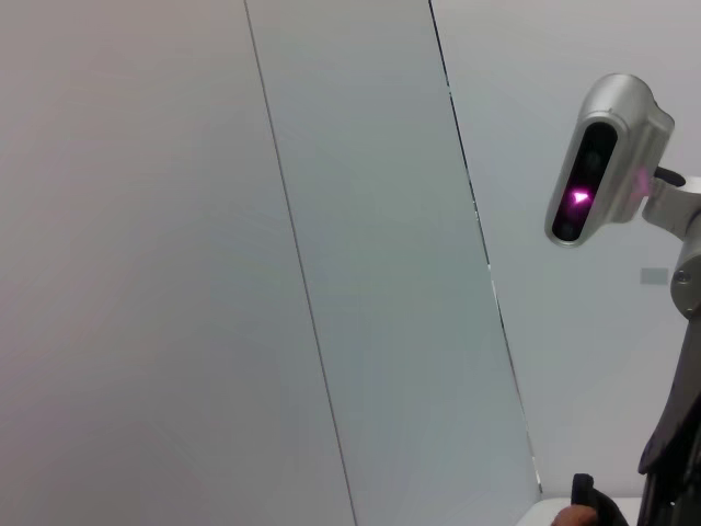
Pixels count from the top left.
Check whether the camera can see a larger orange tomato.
nope

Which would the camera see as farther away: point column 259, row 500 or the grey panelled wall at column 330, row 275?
the grey panelled wall at column 330, row 275

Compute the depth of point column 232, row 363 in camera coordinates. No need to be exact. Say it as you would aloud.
fifty-one centimetres

